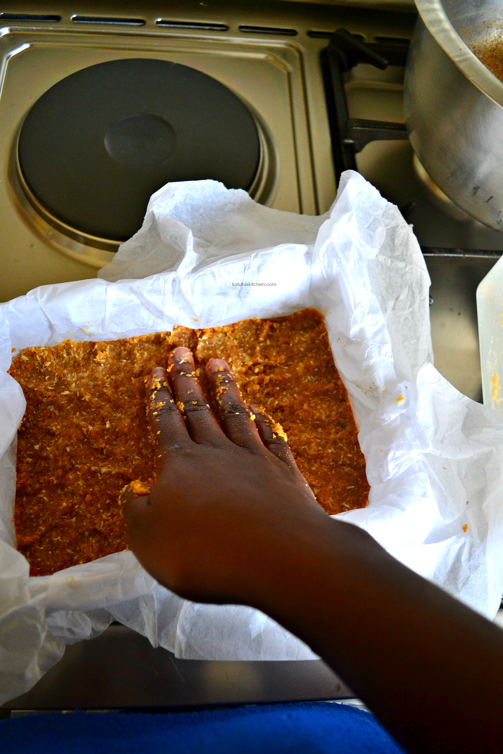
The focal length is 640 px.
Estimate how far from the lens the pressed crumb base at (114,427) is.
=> around 16.3 inches
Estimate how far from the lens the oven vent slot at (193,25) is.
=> around 21.0 inches
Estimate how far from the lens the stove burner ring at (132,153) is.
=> around 18.6 inches
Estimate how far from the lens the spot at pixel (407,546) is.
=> around 14.0 inches
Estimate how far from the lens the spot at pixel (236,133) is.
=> around 19.2 inches
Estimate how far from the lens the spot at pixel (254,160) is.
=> around 18.9 inches
